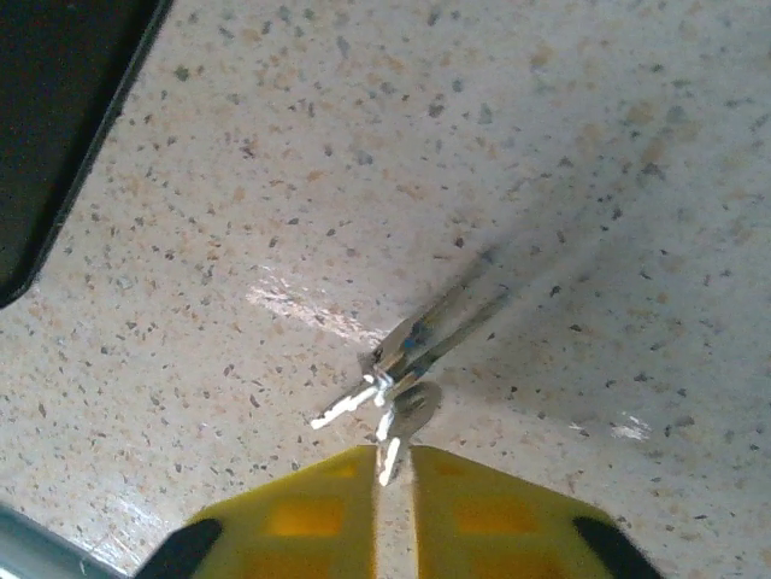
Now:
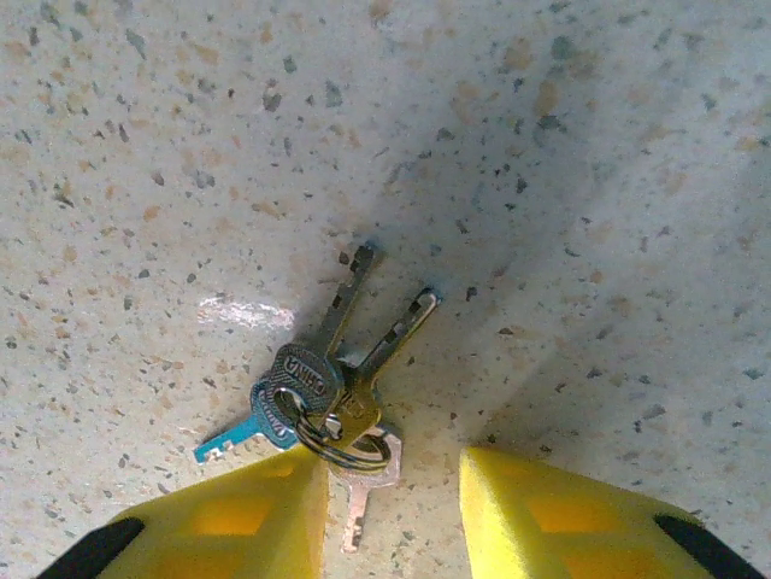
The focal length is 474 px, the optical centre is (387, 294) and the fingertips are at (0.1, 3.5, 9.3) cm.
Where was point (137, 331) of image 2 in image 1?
[274, 265]
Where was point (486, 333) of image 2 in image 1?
[559, 326]
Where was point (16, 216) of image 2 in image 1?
[207, 158]
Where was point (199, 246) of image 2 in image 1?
[345, 209]
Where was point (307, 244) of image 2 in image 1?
[433, 225]
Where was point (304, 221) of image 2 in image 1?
[435, 207]
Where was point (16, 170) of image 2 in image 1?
[218, 123]
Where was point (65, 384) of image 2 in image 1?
[201, 296]
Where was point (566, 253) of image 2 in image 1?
[641, 275]
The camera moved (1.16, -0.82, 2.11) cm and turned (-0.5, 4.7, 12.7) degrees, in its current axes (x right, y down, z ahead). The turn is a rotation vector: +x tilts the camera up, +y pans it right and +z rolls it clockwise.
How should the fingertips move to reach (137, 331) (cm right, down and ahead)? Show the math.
Same point in image 1: (274, 265)
Lens distortion: small
Corrected for the turn = (274, 265) rotated by (0.5, -4.7, -12.7) degrees = (228, 291)
Parallax in x = 228 - 137 = 91 px
Pixels from centre = 228 - 387 = -159 px
Depth = (focal length * move right - pixels from centre * move ahead) / parallax = (474 * 1.16 - (-159) * 2.11) / 91 = (549.84 - (-335.49)) / 91 = 885.33 / 91 = 9.7 cm
Right of the camera = (x - centre x) * depth / focal length = (137 - 387) * 9.7 / 474 = -5.1 cm
Down from the camera = (y - centre y) * depth / focal length = (331 - 294) * 9.7 / 474 = 0.8 cm
From the fingertips = (right, down, depth) - fingertips = (-5.1, 0.8, 9.7) - (0.1, 3.5, 9.3) = (-5.2, -2.7, 0.4) cm
Would the fingertips close on that exact spot? no
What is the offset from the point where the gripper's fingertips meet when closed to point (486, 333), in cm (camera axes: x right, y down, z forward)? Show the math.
Same point in image 1: (559, 326)
Lens distortion: small
Corrected for the turn = (559, 326) rotated by (0.5, -4.7, -12.7) degrees = (519, 288)
Parallax in y = 288 - 333 = -45 px
Pixels from centre = 288 - 294 = -6 px
Depth = (focal length * move down - pixels from centre * move ahead) / parallax = (474 * (-0.82) - (-6) * 2.11) / (-45) = (-388.68 - (-12.66)) / (-45) = -376.02 / (-45) = 8.4 cm
Right of the camera = (x - centre x) * depth / focal length = (486 - 387) * 8.4 / 474 = 1.8 cm
Down from the camera = (y - centre y) * depth / focal length = (333 - 294) * 8.4 / 474 = 0.7 cm
From the fingertips = (right, down, depth) - fingertips = (1.8, 0.7, 8.4) - (0.1, 3.5, 9.3) = (1.7, -2.8, -0.9) cm
Would the fingertips close on that exact spot? no
